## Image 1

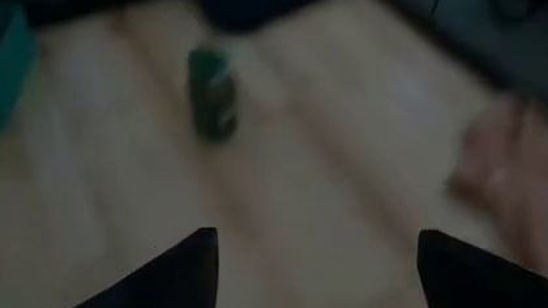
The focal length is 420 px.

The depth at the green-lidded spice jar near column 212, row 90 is 45.3 centimetres.
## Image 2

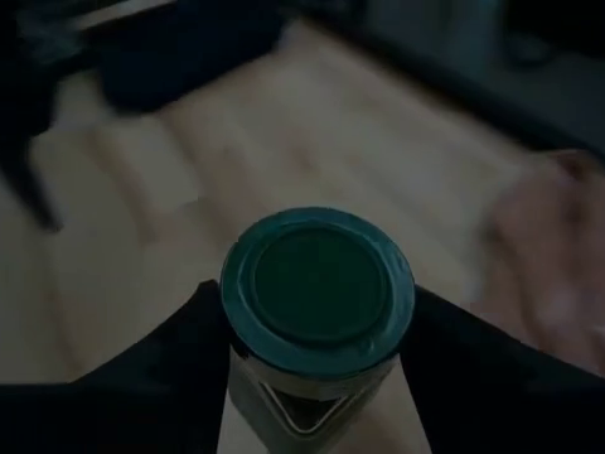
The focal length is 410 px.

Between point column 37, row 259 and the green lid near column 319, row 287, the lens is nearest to the green lid near column 319, row 287.
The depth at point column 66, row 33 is 52.3 centimetres.
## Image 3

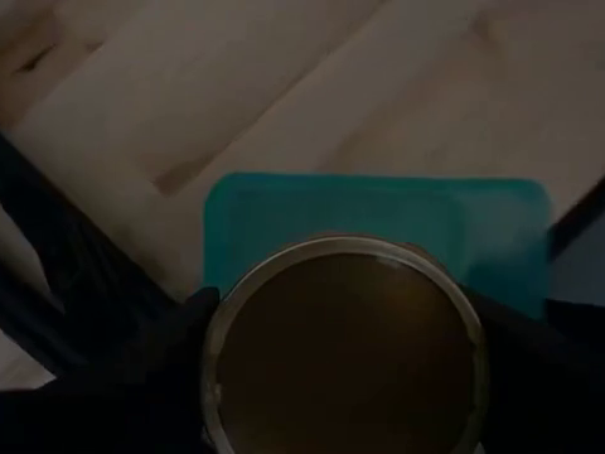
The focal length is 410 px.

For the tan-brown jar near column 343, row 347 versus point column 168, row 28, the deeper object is point column 168, row 28.
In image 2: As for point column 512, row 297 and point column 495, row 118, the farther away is point column 495, row 118.
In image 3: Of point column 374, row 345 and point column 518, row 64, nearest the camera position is point column 374, row 345.
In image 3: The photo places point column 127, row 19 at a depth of 24.0 centimetres.
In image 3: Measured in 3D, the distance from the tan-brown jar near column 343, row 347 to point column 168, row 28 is 23.3 centimetres.
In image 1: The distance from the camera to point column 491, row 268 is 7.9 centimetres.
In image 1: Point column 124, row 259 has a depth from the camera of 41.4 centimetres.
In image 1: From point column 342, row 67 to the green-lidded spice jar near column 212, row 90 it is 23.1 centimetres.
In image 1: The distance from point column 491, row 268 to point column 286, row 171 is 40.9 centimetres.
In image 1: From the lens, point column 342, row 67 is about 60.7 centimetres away.
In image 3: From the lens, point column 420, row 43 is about 27.3 centimetres away.
